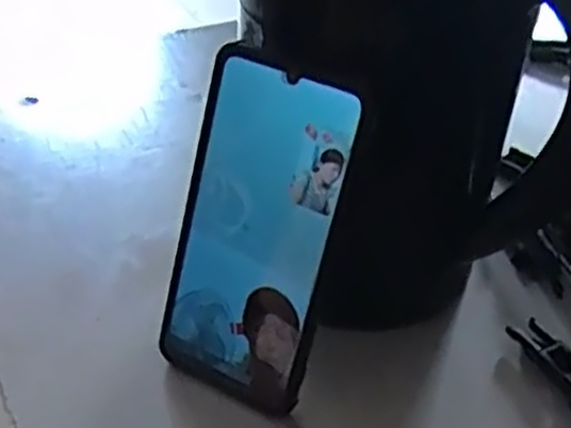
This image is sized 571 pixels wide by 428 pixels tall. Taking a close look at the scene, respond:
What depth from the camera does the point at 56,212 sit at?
52.4 cm

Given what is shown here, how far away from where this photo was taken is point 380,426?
402 mm

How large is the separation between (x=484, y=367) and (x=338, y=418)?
0.291ft

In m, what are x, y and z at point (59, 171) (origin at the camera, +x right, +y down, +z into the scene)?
(-0.157, -0.029, 0.556)

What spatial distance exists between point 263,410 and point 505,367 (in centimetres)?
13.6

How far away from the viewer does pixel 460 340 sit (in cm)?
44.9

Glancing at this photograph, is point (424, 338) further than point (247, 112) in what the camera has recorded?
Yes

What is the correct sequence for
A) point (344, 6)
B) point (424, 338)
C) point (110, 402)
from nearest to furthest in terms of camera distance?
point (344, 6) → point (110, 402) → point (424, 338)

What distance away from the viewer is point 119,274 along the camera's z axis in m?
0.483

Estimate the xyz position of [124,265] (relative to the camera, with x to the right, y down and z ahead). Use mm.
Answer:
(-98, 31, 489)

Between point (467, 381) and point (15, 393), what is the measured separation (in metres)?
0.233

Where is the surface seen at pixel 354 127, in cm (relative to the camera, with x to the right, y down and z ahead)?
(2.9, -3.7, 34.3)

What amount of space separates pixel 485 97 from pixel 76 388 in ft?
0.809

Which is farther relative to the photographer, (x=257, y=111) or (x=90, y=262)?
(x=90, y=262)

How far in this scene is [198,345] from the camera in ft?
1.339

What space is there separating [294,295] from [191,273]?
56 mm

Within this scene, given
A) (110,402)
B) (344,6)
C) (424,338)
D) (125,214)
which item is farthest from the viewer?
(125,214)

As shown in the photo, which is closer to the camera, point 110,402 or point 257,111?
point 257,111

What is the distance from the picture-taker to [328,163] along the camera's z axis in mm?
352

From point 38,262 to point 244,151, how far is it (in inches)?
7.42

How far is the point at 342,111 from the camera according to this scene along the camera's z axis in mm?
344

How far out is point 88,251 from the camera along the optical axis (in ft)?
1.636

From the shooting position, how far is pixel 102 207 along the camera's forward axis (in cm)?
53.4
